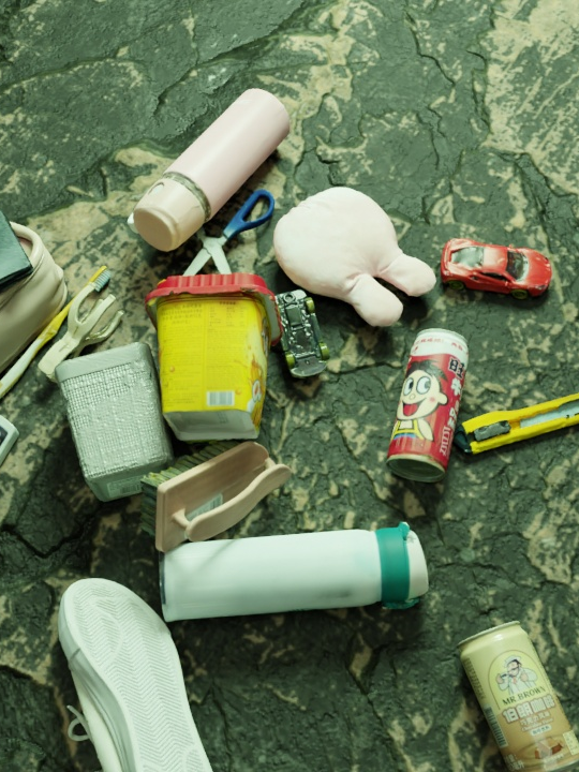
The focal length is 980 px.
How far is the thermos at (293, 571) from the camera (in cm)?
84.0
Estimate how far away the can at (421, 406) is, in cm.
89.6
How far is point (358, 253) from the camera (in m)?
0.939
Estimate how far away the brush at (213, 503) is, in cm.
85.5
